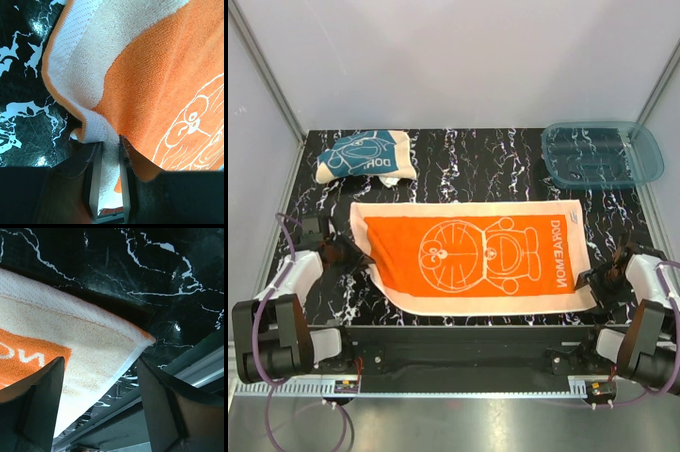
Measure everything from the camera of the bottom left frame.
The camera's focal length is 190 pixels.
<question>What's the sideways correction so the jaws line up with the metal rail at (208,359)? Tell me briefly.</question>
<answer>For the metal rail at (208,359): 3.9 inches right.</answer>
<question>remaining end effector advance to the metal rail at (208,359)? Tell me briefly.</question>
<answer>That'd be 0.6 inches.</answer>
